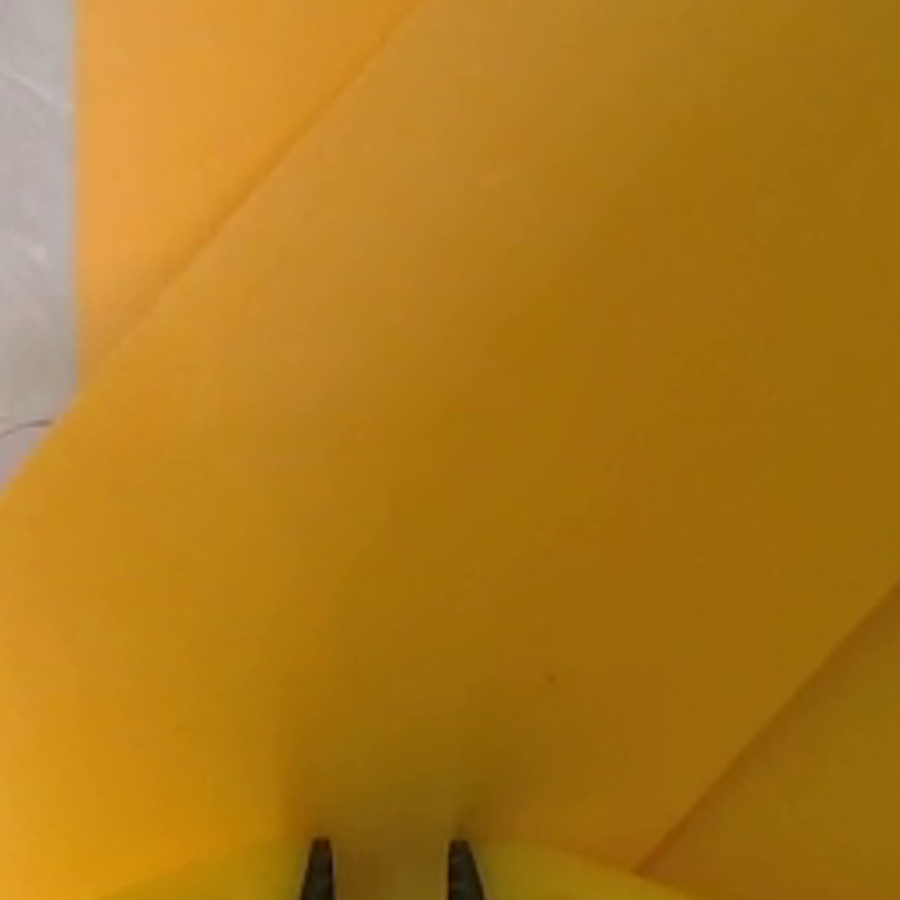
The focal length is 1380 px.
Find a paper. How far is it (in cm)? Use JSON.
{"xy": [810, 124], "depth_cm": 5.9}
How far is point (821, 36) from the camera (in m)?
0.058
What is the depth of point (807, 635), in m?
0.069
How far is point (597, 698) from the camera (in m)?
0.076
